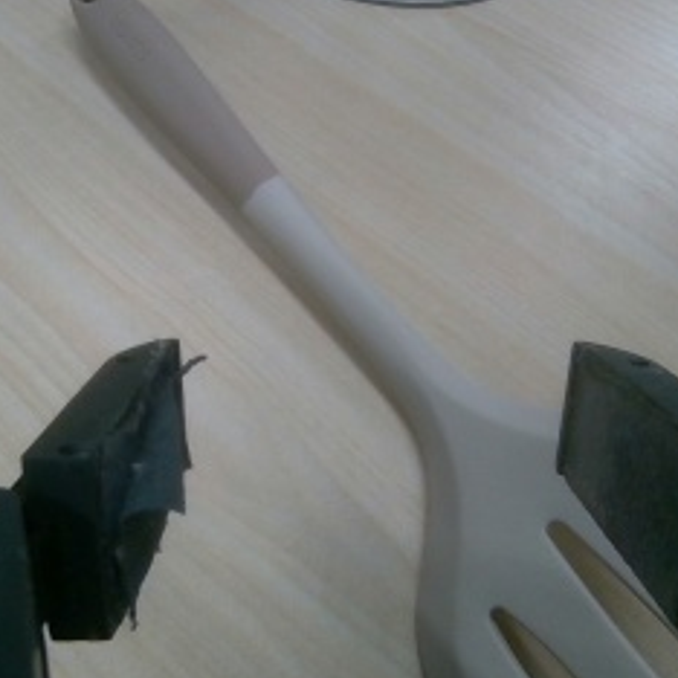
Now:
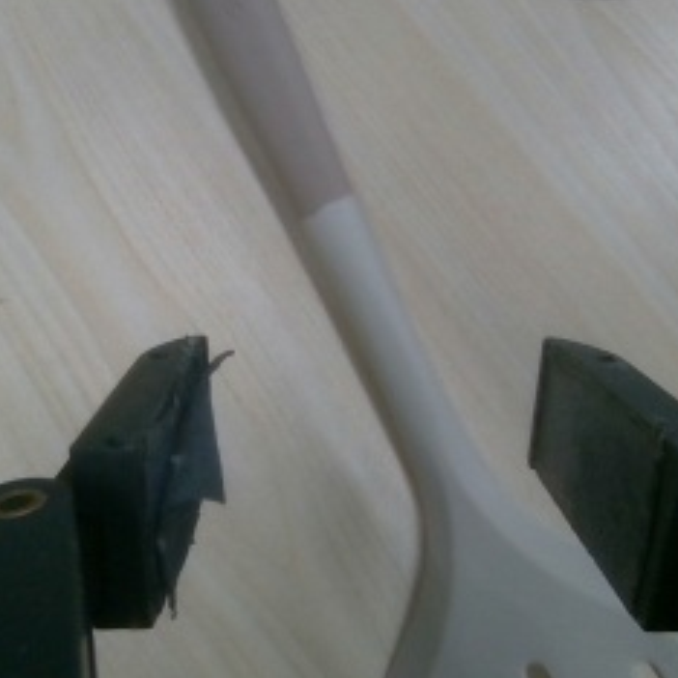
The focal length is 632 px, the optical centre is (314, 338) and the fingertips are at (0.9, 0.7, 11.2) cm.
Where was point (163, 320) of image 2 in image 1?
[134, 319]
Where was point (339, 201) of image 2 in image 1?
[267, 181]
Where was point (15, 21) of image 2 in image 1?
out of view
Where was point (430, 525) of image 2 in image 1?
[432, 480]
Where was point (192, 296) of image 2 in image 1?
[156, 292]
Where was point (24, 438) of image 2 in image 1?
[15, 444]
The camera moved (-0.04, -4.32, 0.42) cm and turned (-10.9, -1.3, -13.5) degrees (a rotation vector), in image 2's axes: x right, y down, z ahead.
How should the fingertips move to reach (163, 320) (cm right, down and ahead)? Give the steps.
In image 1: (134, 319)
Lens distortion: small
With the camera's turn undone = (134, 319) rotated by (10.9, 1.3, 13.5) degrees = (168, 157)
Disparity in y = 157 − 320 = -163 px
Pixels from centre = 157 − 338 = -181 px
Depth = (focal length × move down − pixels from centre × move ahead) ÷ disparity = (632 × (-4.32) − (-181) × 0.42) ÷ (-163) = (-2730.24 − (-76.02)) ÷ (-163) = -2654.22 ÷ (-163) = 16.3 cm
Right of the camera = (x − centre x) × depth ÷ focal length = (163 − 314) × 16.3 ÷ 632 = -3.9 cm
Down from the camera = (y − centre y) × depth ÷ focal length = (320 − 338) × 16.3 ÷ 632 = -0.5 cm
From the fingertips = (right, down, depth) − fingertips = (-3.9, -0.5, 16.3) − (0.9, 0.7, 11.2) = (-4.8, -1.2, 5.1) cm
Is that point where the fingertips would close? no
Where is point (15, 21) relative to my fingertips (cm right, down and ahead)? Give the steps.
In image 1: out of view, so can't triangulate
Depth by eye ≈ 17.8 cm
Right of the camera = (x − centre x) × depth ÷ focal length = (15 − 314) × 17.8 ÷ 632 = -8.4 cm
Down from the camera = (y − centre y) × depth ÷ focal length = (21 − 338) × 17.8 ÷ 632 = -8.9 cm
From the fingertips = (right, down, depth) − fingertips = (-8.4, -8.9, 17.8) − (0.9, 0.7, 11.2) = (-9.3, -9.6, 6.6) cm
Is that point where the fingertips would close? no
